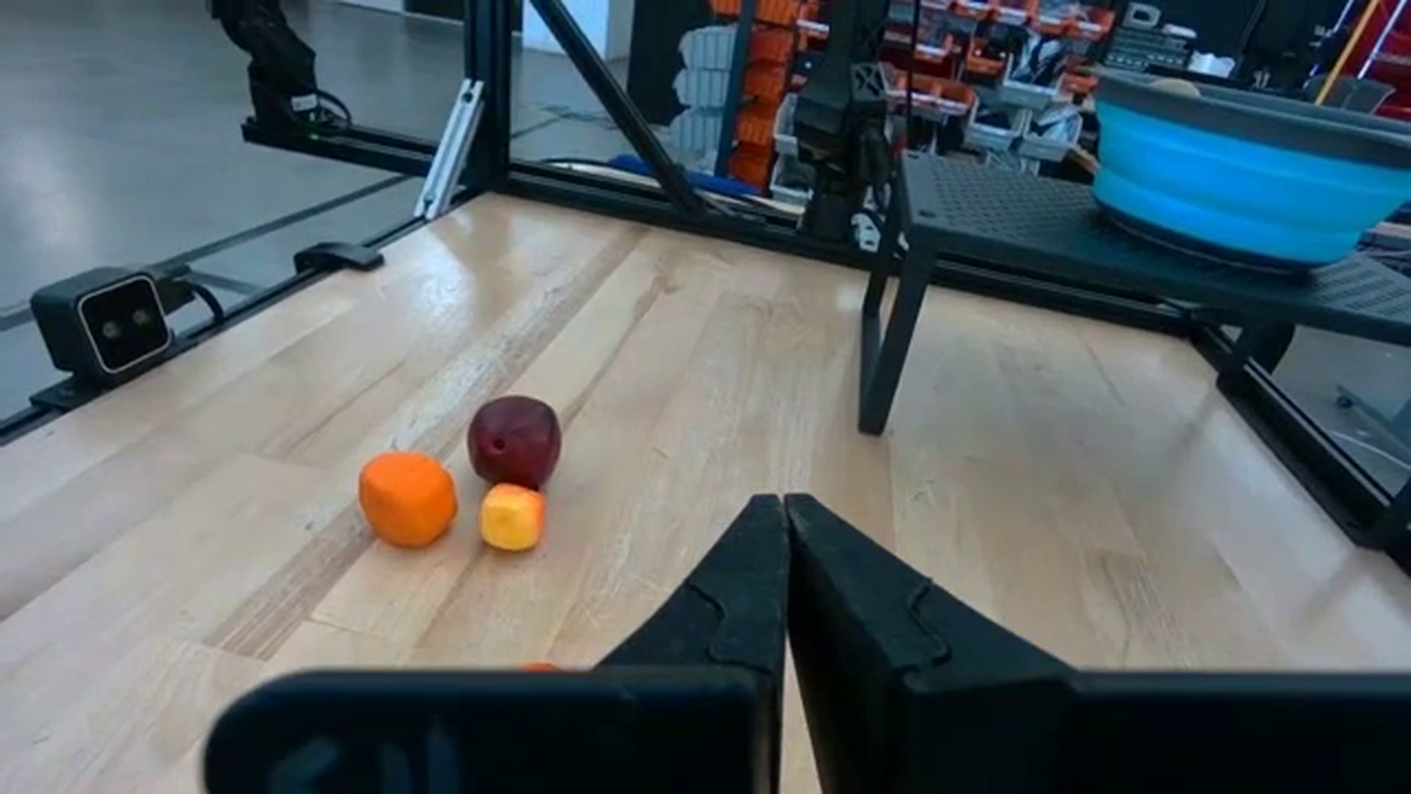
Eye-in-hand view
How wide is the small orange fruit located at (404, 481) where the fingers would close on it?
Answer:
1.5 inches
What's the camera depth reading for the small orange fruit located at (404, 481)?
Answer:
11.9 inches
